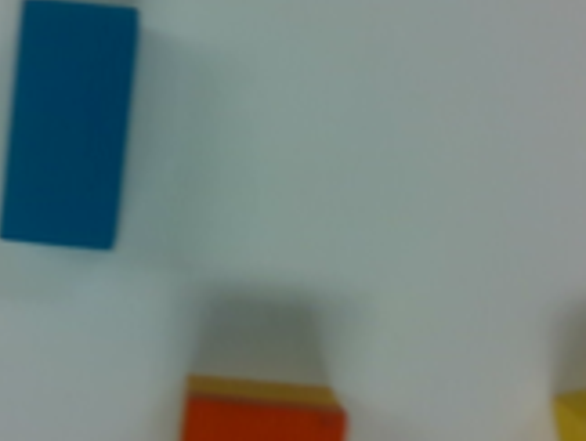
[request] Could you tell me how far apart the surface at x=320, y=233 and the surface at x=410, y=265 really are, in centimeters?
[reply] I'd say 2.6 centimeters.
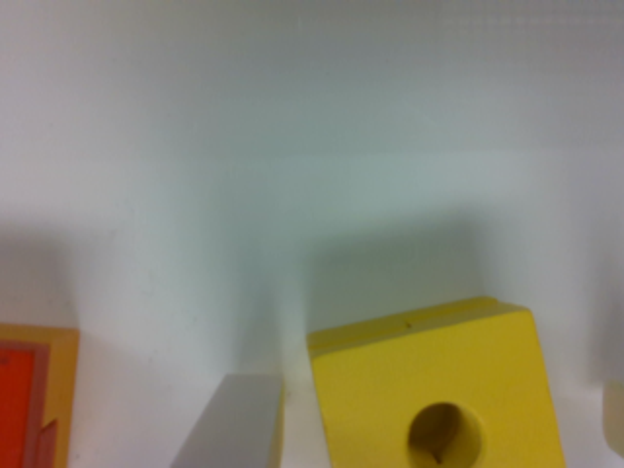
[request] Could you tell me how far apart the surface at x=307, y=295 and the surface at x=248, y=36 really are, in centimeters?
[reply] I'd say 7.1 centimeters.
